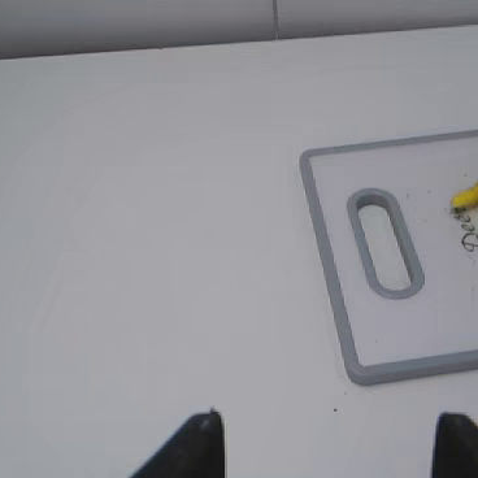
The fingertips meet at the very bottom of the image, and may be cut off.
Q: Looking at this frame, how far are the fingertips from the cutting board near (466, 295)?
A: around 334 mm
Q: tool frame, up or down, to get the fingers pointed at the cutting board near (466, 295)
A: down
